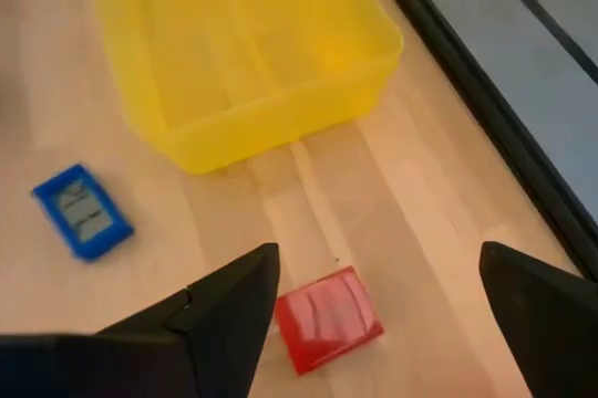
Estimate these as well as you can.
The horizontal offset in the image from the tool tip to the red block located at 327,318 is 2.4 cm left.
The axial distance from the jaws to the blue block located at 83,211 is 12.6 cm.
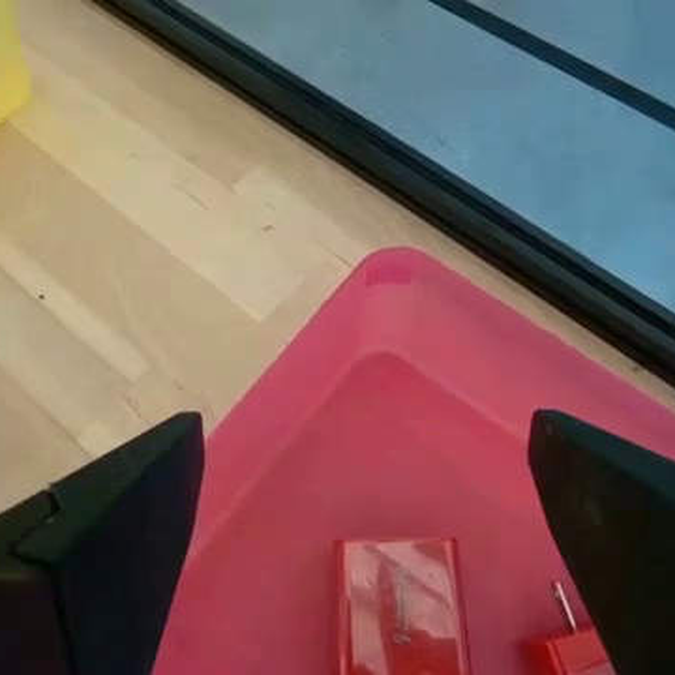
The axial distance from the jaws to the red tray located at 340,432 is 13.9 cm.
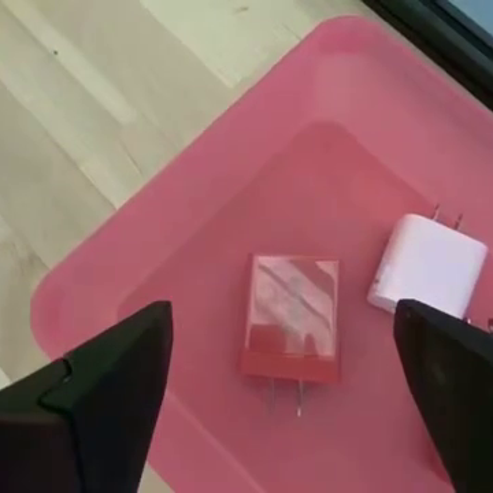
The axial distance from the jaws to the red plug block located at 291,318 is 7.8 cm.
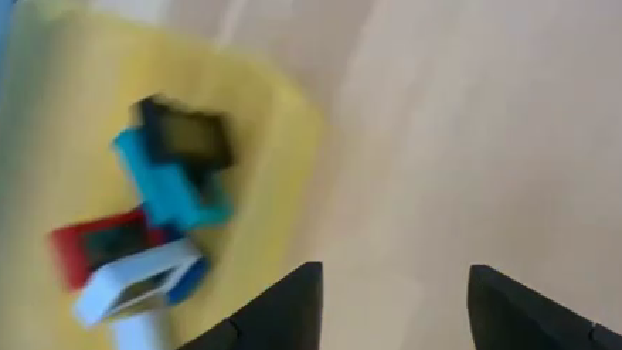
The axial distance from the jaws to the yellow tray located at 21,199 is 19.2 cm.
